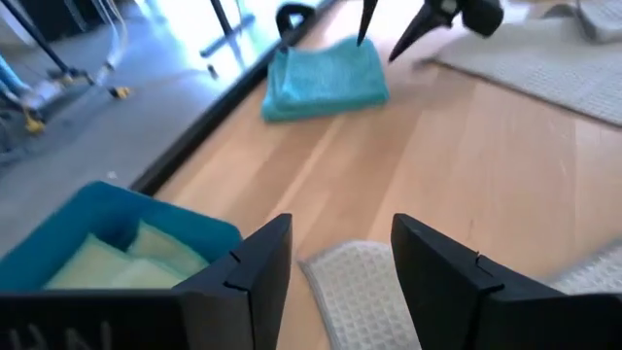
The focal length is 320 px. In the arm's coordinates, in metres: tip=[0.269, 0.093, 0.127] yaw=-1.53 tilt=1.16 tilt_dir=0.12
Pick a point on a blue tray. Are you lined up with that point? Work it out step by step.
Blue tray: pixel (146, 210)
Going straight down, the gripper lands: below the picture
Gap right in the picture ~ -0.173 m
Gap up in the picture ~ 0.108 m
Picture right, in the arm's axes = (cos(yaw), sin(yaw)) = (cos(-1.53), sin(-1.53)) = (0.041, -0.999)
Picture up, in the arm's axes = (-sin(yaw), cos(yaw)) = (0.999, 0.041)
Move = gap right * picture right + gap up * picture up = -0.173 * (0.041, -0.999) + 0.108 * (0.999, 0.041) = (0.101, 0.177) m
New position = tip + move = (0.269, 0.093) + (0.101, 0.177) = (0.370, 0.270) m
Length of the move = sqrt(0.101**2 + 0.177**2) = 0.204 m
Lined up (within 0.02 m)? 0.204 >= 0.02, so no
